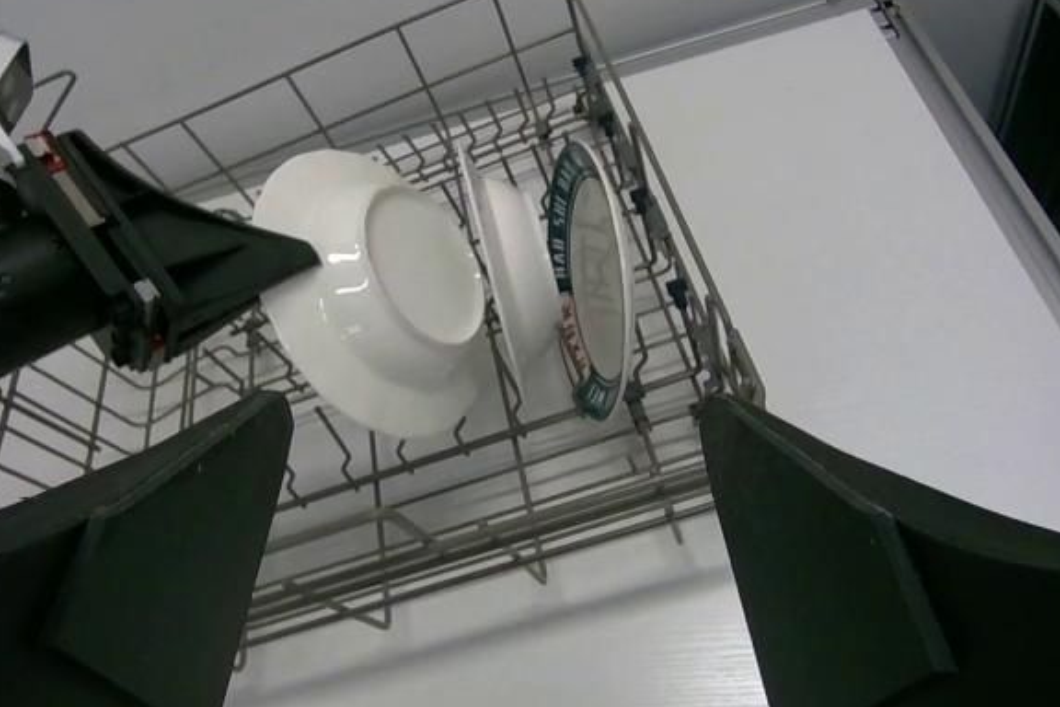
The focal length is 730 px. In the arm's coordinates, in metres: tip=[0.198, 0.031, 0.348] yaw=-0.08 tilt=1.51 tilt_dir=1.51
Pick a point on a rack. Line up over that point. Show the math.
Rack: pixel (451, 492)
Spot straight below the gripper: (703, 697)
Error right in the picture ≈ -0.155 m
Error up in the picture ≈ 0.142 m
Picture right, in the arm's axes = (cos(yaw), sin(yaw)) = (cos(-0.08), sin(-0.08)) = (0.997, -0.080)
Picture up, in the arm's axes = (-sin(yaw), cos(yaw)) = (0.080, 0.997)
Move = error right × picture right + error up × picture up = -0.155 × (0.997, -0.080) + 0.142 × (0.080, 0.997) = (-0.143, 0.154) m
New position = tip + move = (0.198, 0.031) + (-0.143, 0.154) = (0.055, 0.185) m
Length of the move = √((-0.143)² + 0.154²) = 0.210 m
Lined up to begin with (within 0.02 m)? 0.210 ≥ 0.02, so no
